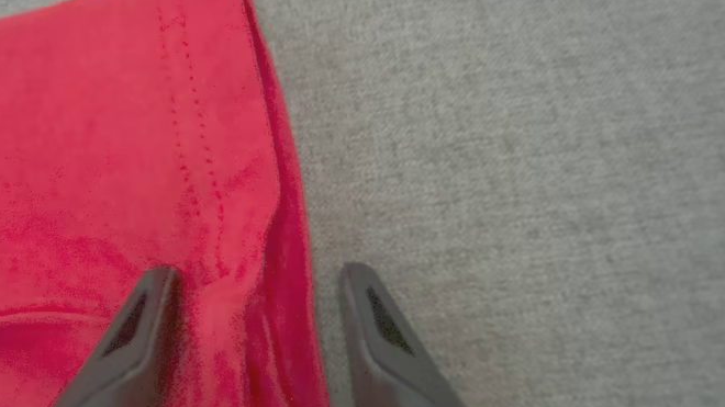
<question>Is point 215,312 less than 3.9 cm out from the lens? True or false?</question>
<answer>False</answer>
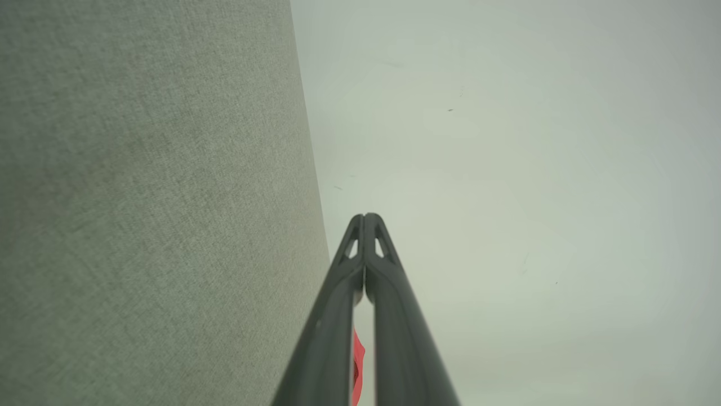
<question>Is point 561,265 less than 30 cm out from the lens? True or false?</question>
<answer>False</answer>
